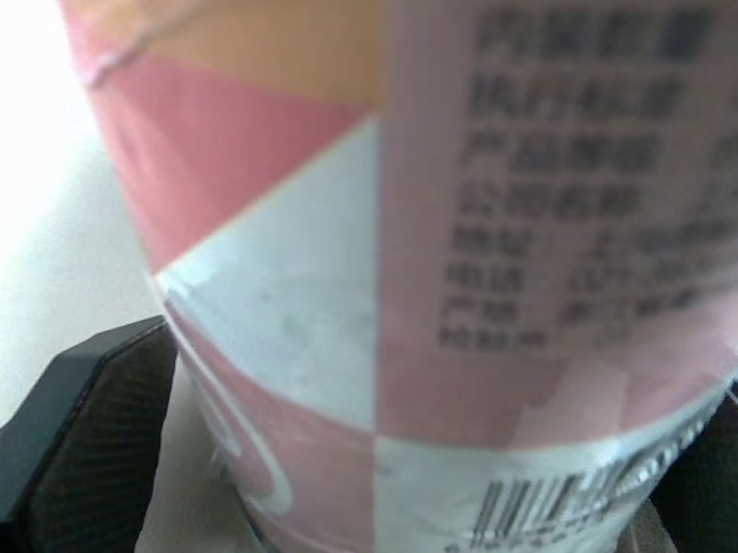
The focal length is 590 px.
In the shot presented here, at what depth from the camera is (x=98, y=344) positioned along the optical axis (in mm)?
73

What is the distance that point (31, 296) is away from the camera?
11.6 centimetres

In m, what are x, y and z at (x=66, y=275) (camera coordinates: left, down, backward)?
(0.063, 0.000, -0.120)

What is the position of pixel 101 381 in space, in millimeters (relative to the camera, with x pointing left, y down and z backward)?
(31, 12, -67)

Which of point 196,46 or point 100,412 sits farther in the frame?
point 100,412

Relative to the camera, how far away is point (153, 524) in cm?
8.1

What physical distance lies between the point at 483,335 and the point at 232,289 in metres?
0.020

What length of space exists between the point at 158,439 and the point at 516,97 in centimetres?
6.6

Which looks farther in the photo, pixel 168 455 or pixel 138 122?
pixel 168 455

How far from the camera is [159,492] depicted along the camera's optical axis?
0.084 meters

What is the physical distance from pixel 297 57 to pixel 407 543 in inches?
1.75

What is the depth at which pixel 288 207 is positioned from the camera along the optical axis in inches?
1.55

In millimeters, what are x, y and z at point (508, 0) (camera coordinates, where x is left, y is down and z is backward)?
(-8, -15, -33)

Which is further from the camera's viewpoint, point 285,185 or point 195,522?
point 195,522

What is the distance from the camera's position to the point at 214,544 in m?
0.079

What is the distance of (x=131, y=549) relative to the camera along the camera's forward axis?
0.225 feet

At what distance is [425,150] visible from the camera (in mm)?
37

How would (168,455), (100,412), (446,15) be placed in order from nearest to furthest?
(446,15) < (100,412) < (168,455)

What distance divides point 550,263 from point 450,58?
0.016 meters

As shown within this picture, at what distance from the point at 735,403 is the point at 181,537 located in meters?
0.072

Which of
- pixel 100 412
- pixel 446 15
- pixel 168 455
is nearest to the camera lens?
pixel 446 15

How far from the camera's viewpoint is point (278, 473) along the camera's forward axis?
0.058 metres
